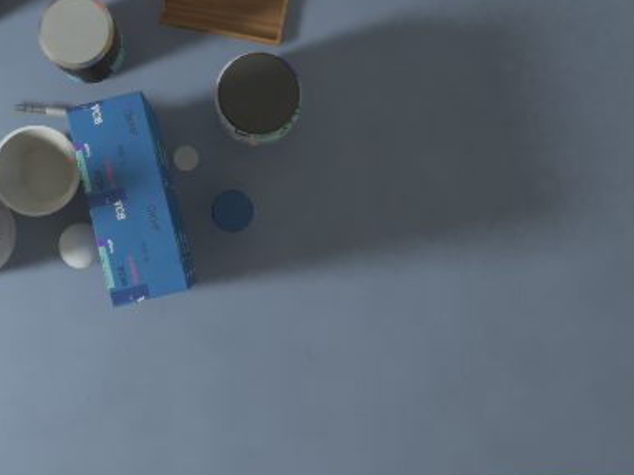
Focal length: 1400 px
1. How far from the camera would you say point (88, 47) is, in m? Digits only.
1.19
2. Let me know the depth of the can @ (81, 37). Use m. Digits only.
1.19
3. Checking: how far is the cup @ (35, 171) from my camera right now, in m? Digits only.
1.30
4. Depth to the box @ (131, 199), please. Use m. Digits only.
1.10
5. Kindly provide the distance between the box @ (131, 199) and the cup @ (35, 171). Use m. Digits only.
0.23
